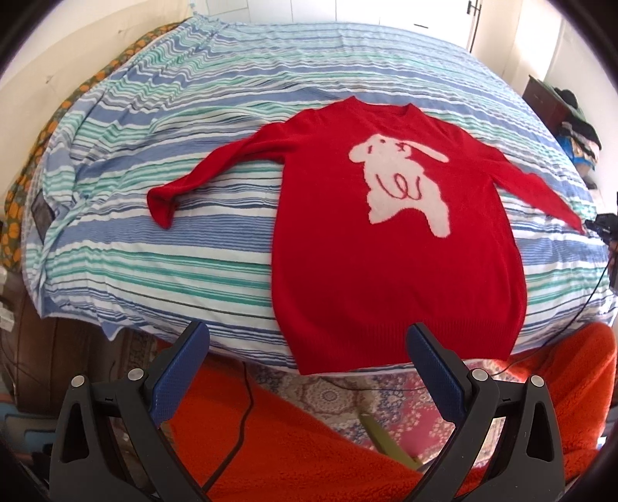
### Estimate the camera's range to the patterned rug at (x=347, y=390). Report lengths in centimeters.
About 61.5 centimeters.

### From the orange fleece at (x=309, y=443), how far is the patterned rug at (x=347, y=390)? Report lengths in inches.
About 18.7 inches.

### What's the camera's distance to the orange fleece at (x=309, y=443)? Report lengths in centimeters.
About 19.9 centimeters.

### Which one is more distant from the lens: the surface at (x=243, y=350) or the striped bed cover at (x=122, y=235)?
The striped bed cover at (x=122, y=235).

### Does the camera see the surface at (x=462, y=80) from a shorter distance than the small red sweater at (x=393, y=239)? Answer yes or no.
No.

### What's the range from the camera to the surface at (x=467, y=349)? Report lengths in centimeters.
About 22.2 centimeters.

